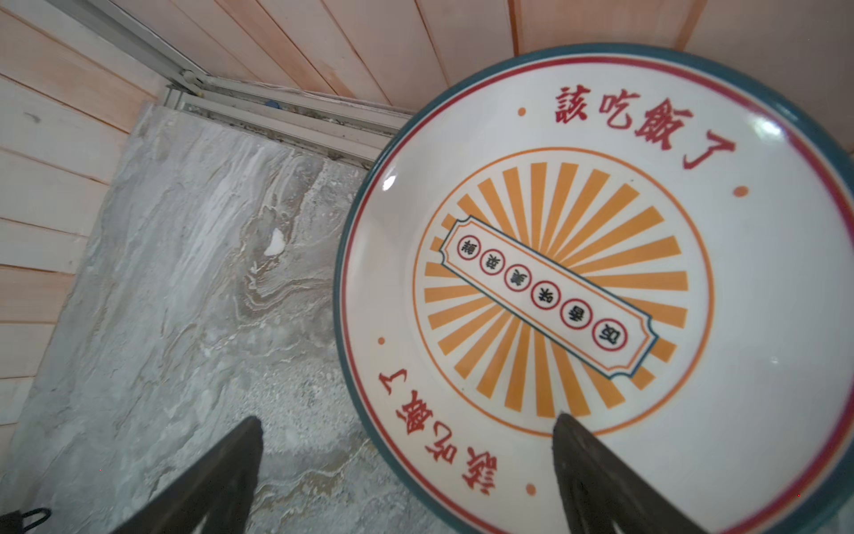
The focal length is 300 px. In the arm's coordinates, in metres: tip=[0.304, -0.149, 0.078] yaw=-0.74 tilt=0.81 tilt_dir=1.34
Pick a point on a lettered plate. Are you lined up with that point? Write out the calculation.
Lettered plate: pixel (597, 252)
Spot straight below the gripper: (457, 397)
Offset right in the image ≈ 0.066 m
Offset up in the image ≈ 0.060 m
Image right, in the arm's axes = (cos(yaw), sin(yaw)) = (cos(-0.74), sin(-0.74)) = (0.738, -0.674)
Image up, in the arm's axes = (-sin(yaw), cos(yaw)) = (0.674, 0.738)
Move = offset right * image right + offset up * image up = 0.066 * (0.738, -0.674) + 0.060 * (0.674, 0.738) = (0.089, 0.000) m
New position = tip + move = (0.304, -0.149) + (0.089, 0.000) = (0.393, -0.149) m
Length of the move = sqrt(0.089^2 + 0.000^2) = 0.089 m
Lined up (within 0.02 m)? 0.089 >= 0.02, so no
